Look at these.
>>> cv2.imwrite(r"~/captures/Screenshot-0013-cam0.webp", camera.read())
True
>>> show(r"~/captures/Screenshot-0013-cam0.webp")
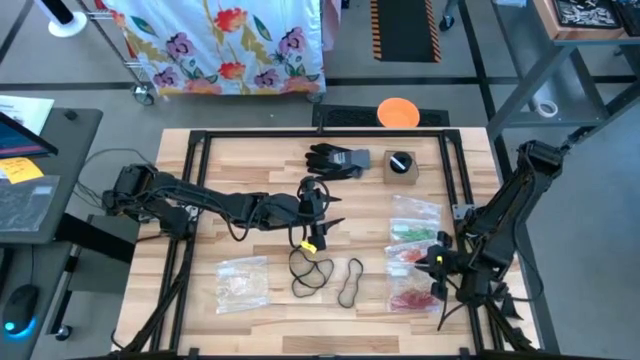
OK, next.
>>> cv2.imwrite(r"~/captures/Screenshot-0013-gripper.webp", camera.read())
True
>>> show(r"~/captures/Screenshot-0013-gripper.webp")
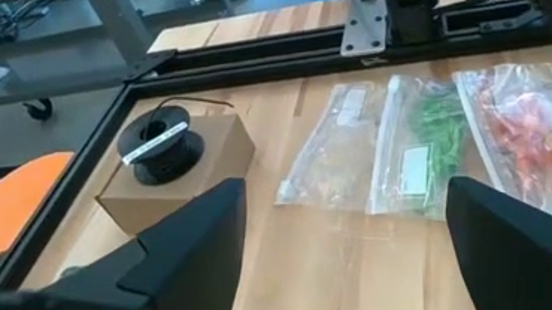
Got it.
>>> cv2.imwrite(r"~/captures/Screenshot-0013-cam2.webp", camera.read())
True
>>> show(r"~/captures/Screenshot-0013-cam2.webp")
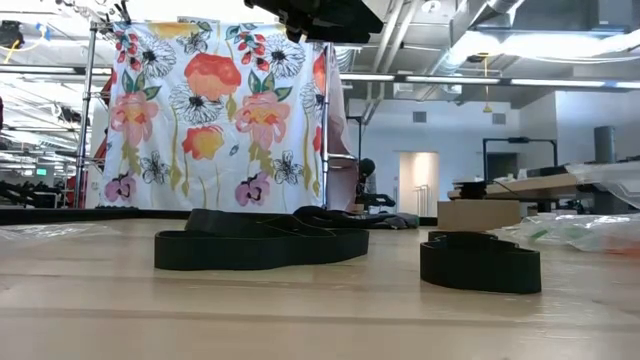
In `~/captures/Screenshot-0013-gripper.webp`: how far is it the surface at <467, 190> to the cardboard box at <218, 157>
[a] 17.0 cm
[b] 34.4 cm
[b] 34.4 cm
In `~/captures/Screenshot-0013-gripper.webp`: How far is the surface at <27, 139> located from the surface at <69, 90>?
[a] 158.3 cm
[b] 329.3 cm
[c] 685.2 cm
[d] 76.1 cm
[d] 76.1 cm
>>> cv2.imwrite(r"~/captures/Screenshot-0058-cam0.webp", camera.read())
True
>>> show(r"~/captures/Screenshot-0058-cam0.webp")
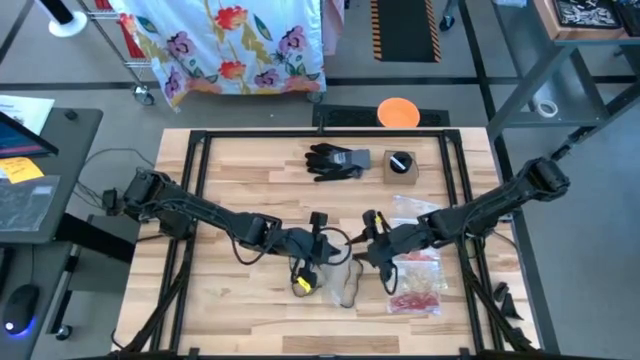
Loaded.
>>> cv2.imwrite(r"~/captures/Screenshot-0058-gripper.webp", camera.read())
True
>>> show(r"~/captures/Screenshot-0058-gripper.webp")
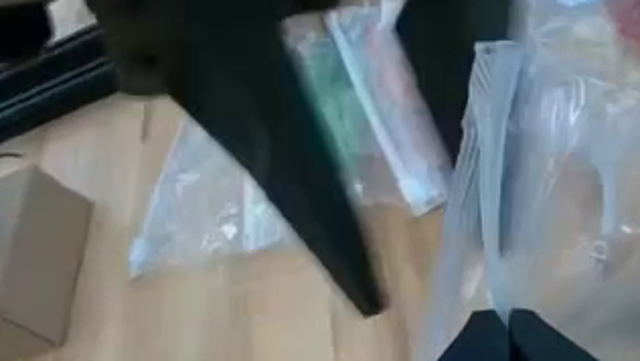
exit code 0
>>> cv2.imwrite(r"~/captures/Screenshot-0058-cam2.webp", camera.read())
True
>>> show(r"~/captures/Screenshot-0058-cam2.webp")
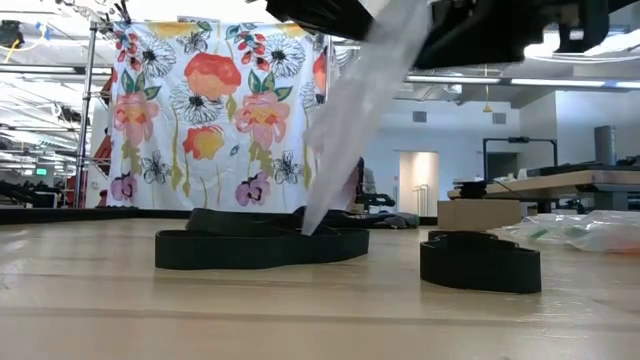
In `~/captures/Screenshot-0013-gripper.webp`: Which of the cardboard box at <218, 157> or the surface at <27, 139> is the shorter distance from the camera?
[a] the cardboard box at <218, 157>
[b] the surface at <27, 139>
[a] the cardboard box at <218, 157>
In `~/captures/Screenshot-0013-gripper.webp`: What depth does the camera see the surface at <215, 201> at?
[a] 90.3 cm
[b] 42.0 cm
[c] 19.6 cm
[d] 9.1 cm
[d] 9.1 cm
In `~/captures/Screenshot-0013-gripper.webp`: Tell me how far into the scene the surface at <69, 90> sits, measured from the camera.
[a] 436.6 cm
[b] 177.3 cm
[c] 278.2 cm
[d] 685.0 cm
[b] 177.3 cm
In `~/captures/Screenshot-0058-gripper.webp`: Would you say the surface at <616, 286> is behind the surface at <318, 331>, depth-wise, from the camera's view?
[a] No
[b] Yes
[a] No
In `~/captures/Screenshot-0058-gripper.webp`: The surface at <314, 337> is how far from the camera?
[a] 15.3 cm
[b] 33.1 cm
[b] 33.1 cm
